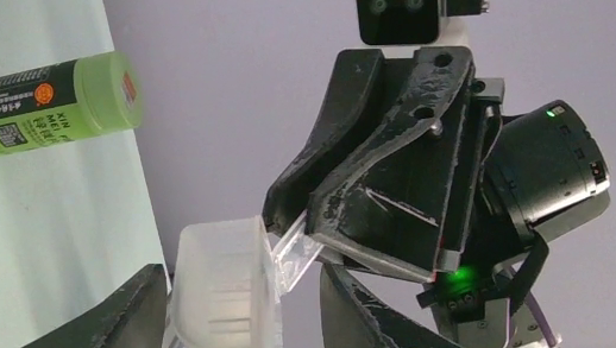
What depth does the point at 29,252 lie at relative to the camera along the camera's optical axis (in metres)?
0.35

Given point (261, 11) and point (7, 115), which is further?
point (261, 11)

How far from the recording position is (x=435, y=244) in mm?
208

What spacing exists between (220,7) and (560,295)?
1.985 feet

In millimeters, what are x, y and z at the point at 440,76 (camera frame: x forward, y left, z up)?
(222, -54, 40)

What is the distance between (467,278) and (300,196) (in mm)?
183

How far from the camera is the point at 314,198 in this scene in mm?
157

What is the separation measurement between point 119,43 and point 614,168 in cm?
66.6

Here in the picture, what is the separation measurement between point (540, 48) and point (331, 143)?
57.2 cm

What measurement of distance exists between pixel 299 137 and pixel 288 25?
0.476 ft

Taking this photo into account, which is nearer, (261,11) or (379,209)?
(379,209)

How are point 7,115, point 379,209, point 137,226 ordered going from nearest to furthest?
point 379,209, point 7,115, point 137,226

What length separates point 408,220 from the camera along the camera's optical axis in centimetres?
21.0

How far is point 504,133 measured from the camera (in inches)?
11.70

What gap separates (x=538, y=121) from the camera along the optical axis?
0.29m

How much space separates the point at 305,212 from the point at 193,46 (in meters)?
0.57

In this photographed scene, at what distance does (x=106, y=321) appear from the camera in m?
0.10

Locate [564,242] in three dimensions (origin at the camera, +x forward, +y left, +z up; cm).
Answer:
(72.0, -34.1, -9.4)

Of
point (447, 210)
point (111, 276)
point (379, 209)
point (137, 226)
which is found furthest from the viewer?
point (137, 226)

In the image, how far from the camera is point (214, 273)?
4.89 inches

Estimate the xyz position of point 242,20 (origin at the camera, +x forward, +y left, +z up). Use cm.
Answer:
(67.9, 8.8, 19.9)

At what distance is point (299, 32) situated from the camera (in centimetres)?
68.4
